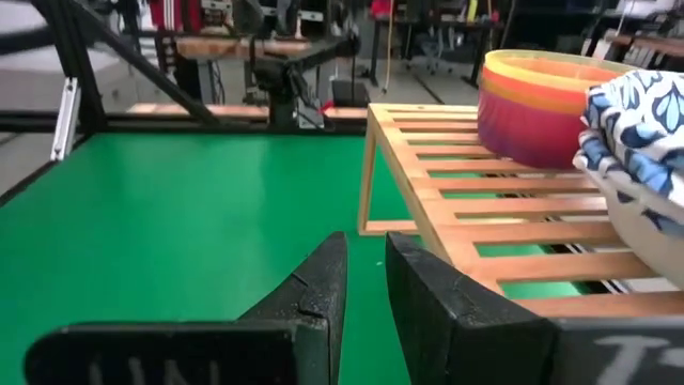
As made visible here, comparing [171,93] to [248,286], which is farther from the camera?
[171,93]

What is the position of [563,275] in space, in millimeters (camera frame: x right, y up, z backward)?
(110, -40, -170)

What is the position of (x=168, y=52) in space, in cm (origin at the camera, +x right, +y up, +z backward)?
(-74.0, 60.1, -147.7)

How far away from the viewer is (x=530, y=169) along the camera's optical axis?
26.2cm

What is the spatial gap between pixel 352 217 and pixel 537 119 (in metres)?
0.283

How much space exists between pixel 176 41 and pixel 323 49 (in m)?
1.016

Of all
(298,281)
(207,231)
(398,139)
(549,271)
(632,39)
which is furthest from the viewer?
(632,39)

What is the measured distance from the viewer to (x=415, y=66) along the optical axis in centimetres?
448.3

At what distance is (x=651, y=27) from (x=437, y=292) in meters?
4.532

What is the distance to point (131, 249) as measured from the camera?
0.403 m

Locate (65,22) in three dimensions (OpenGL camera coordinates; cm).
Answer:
(-45.5, 28.1, -56.9)

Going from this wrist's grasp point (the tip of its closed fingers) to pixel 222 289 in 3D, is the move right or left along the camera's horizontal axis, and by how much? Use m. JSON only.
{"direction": "left", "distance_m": 0.135}

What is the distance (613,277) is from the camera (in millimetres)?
172

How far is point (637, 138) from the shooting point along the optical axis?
14.6 cm

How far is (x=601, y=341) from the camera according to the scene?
0.035 m

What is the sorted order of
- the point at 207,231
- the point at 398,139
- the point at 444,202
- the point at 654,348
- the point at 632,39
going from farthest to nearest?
1. the point at 632,39
2. the point at 207,231
3. the point at 398,139
4. the point at 444,202
5. the point at 654,348

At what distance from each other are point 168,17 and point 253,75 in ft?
3.613

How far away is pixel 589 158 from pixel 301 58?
0.583 meters

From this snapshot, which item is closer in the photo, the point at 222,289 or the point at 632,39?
the point at 222,289

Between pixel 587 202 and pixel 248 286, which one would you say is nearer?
pixel 587 202

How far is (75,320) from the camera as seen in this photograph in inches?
12.61

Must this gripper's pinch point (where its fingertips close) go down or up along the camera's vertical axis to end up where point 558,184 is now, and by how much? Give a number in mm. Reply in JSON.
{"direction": "up", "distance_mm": 25}

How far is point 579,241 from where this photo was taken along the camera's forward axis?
0.644 feet

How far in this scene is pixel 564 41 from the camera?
13.381 ft

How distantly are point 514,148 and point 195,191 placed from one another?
1.413 ft

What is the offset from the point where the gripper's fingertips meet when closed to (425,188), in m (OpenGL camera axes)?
(0.046, 0.022, -0.122)

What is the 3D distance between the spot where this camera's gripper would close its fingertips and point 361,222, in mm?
331
